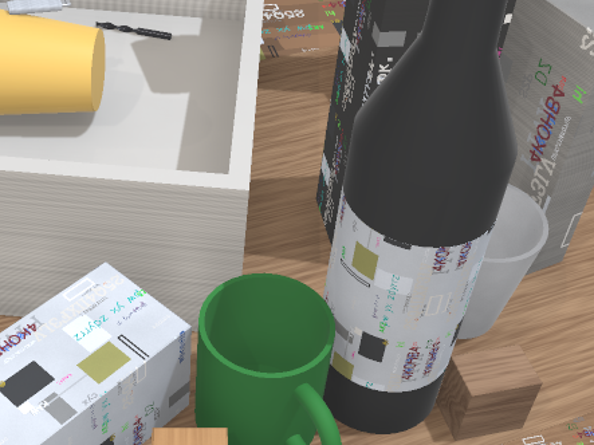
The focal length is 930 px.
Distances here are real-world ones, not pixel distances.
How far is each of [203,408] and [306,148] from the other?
27.7 cm

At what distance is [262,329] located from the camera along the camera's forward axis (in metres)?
0.54

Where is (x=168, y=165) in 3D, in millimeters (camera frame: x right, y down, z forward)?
(-96, -42, 689)

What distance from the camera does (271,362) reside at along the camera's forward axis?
558 millimetres

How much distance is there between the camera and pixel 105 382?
0.46m

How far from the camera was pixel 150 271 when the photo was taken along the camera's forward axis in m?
0.54

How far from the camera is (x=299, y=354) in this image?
1.771 ft

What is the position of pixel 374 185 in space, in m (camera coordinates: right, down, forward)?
(0.035, -0.017, 0.427)

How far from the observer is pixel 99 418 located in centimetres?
46.2

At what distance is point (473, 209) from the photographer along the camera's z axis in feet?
1.40

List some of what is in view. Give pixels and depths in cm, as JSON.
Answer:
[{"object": "plug", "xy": [36, 6], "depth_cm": 67.3}, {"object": "block", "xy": [487, 392], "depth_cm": 51.4}, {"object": "box", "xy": [54, 402], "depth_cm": 44.5}]

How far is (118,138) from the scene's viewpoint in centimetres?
70.6

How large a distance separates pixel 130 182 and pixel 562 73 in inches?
10.16
